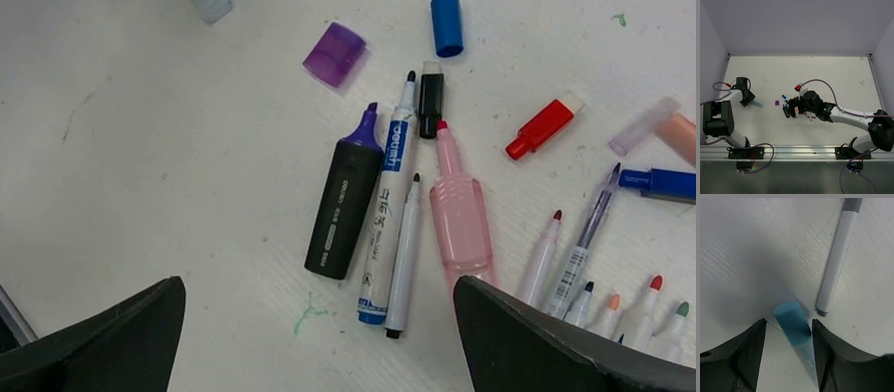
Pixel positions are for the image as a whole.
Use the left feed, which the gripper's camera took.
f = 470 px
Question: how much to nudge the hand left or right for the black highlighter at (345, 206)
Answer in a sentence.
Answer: The lateral offset of the black highlighter at (345, 206) from the gripper fingertips is 1.4 centimetres right.

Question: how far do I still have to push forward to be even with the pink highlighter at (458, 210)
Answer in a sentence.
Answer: Only counting the approach direction, the pink highlighter at (458, 210) is forward of the fingertip plane by 6.9 centimetres.

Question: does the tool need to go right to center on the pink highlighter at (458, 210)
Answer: yes

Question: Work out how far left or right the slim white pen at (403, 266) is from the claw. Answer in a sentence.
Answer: Centering the tool tip on the slim white pen at (403, 266) calls for a sideways translation of 4.4 centimetres right.

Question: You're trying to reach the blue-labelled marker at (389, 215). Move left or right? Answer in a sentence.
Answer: To line up with the blue-labelled marker at (389, 215), the gripper must shift right.

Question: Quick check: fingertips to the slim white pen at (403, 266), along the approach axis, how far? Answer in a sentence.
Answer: Along the gripper's pointing direction, the slim white pen at (403, 266) lies ahead of the fingertips by 5.4 centimetres.

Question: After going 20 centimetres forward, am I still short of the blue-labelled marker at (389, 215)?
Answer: no

